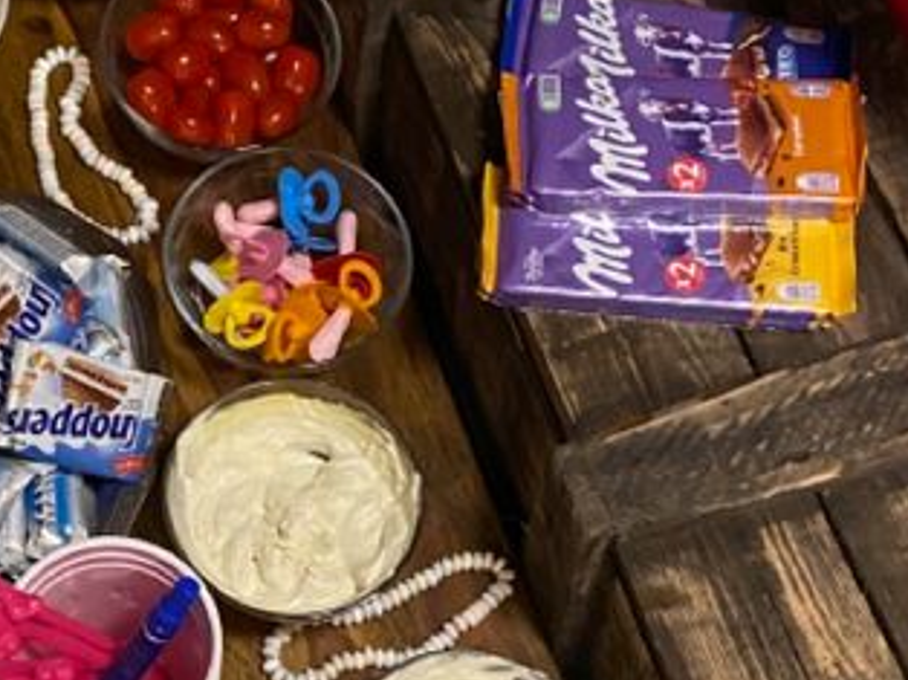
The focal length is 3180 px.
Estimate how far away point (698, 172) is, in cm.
143.7
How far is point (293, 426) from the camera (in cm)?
146.7
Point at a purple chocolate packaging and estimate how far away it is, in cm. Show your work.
Location: (657, 39)
Endpoints: (501, 21), (854, 62)
Span in pixels = √((854 − 501)² + (62 − 21)²) = 355 px
Actual span ≈ 16.4 cm
Depth = focal length × actual span ÷ span in pixels = 3180 × 16.4 ÷ 355 = 146.9 cm
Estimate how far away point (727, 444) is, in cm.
139.1
